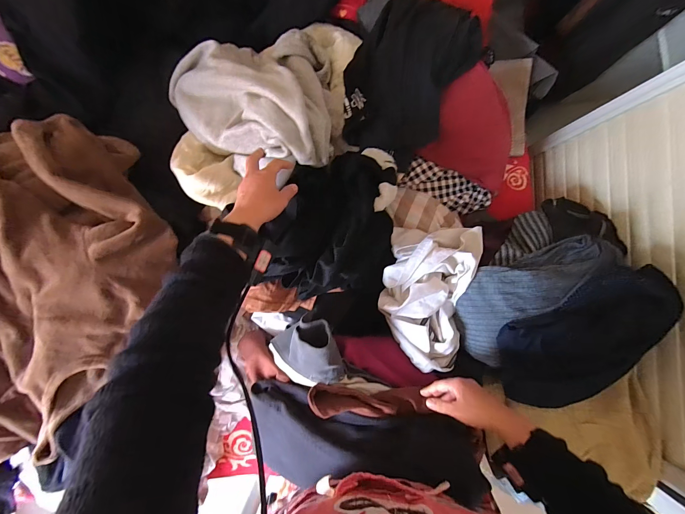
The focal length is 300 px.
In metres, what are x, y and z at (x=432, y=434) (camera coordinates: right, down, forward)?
(0.166, 0.327, 0.561)

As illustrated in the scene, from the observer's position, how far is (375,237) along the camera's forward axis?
24.56 inches

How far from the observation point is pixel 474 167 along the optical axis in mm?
736

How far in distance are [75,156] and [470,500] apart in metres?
0.938

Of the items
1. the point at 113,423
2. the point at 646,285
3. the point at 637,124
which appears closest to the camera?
the point at 113,423

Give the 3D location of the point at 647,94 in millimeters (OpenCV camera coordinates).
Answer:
(588, -313, 587)

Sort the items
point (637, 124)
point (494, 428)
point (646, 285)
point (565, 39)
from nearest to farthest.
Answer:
1. point (494, 428)
2. point (646, 285)
3. point (637, 124)
4. point (565, 39)

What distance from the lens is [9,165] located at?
581 mm

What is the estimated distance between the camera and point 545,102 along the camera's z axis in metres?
1.054

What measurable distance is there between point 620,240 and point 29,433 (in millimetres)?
1302

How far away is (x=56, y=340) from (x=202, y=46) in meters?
0.660

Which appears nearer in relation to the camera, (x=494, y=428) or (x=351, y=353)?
(x=494, y=428)

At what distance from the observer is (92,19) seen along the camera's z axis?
0.605 m

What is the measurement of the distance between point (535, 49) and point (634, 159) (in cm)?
34.2

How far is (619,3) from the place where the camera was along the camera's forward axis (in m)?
0.722

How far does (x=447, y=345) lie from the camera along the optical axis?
0.620 metres

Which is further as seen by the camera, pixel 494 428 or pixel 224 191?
pixel 224 191

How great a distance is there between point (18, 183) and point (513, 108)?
1.093m

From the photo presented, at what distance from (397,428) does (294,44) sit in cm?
78.4

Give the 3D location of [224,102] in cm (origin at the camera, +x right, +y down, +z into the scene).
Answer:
(-24.3, -31.9, 62.7)

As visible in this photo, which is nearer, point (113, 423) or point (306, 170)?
point (113, 423)

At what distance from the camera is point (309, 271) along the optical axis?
0.542 meters

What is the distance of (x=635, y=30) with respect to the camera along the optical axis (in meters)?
0.752
